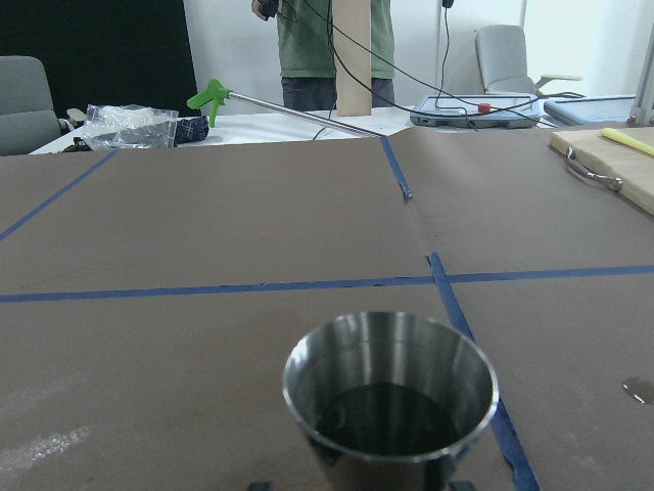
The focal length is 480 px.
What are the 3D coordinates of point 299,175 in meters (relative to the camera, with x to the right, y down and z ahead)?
(-0.034, -0.089, 0.581)

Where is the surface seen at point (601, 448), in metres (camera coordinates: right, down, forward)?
(0.128, 0.094, 0.221)

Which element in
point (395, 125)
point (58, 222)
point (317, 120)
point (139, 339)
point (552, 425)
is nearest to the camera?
point (552, 425)

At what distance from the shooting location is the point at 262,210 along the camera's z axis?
491mm

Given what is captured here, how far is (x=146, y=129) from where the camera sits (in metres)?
0.97

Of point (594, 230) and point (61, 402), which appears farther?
point (594, 230)

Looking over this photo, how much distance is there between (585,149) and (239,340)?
1.539 ft

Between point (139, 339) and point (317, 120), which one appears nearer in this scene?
point (139, 339)

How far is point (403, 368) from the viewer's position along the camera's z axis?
0.13 metres

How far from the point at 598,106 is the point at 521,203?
32.60 inches

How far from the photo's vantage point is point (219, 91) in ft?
3.96

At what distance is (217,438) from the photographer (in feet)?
0.78

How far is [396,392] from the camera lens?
131mm

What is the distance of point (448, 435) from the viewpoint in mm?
120

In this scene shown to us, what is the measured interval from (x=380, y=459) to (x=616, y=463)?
0.18 metres

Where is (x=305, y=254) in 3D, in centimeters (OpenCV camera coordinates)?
(-1.9, 0.5, 40.2)

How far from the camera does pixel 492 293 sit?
0.34 m

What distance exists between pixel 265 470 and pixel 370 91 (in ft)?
3.59

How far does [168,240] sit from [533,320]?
315 mm

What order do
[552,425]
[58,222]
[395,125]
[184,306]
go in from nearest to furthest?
[552,425] → [184,306] → [58,222] → [395,125]

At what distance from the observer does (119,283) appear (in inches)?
14.77

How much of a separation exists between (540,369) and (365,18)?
1113 mm

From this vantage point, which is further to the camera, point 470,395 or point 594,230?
point 594,230
